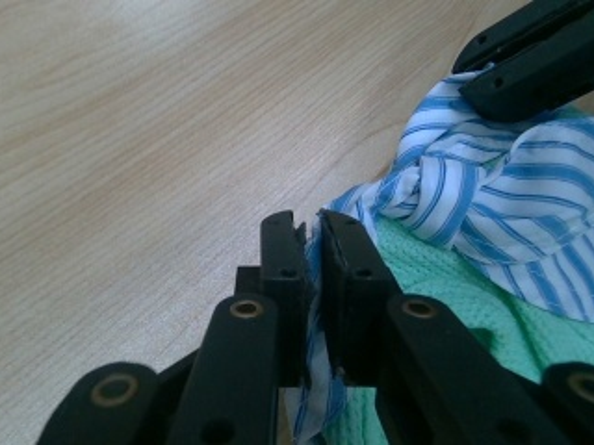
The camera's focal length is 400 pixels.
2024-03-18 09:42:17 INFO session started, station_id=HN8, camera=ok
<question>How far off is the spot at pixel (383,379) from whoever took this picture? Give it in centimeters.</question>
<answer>7.4</answer>
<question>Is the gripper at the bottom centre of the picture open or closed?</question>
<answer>It is closed, with its jaws pinched together.</answer>
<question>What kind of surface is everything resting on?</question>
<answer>Everything is on a pale surface with a wood grain.</answer>
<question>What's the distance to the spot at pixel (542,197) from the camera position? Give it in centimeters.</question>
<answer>9.5</answer>
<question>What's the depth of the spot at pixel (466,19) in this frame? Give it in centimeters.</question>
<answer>18.7</answer>
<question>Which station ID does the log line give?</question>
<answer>HN8</answer>
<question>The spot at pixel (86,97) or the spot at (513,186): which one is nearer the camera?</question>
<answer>spot at (513,186)</answer>
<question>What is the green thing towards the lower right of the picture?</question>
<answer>Green, knitted-looking fabric</answer>
